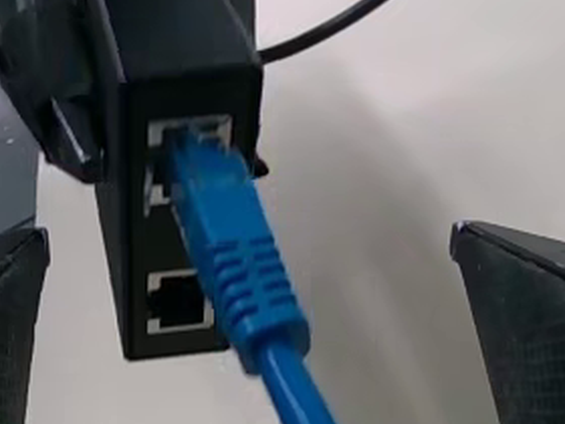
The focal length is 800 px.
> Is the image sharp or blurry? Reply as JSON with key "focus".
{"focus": "blurry"}
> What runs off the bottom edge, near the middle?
A blue network cable
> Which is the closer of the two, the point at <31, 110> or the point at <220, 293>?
point at <220, 293>
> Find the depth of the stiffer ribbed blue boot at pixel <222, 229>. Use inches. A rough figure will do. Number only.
4
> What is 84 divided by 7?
12
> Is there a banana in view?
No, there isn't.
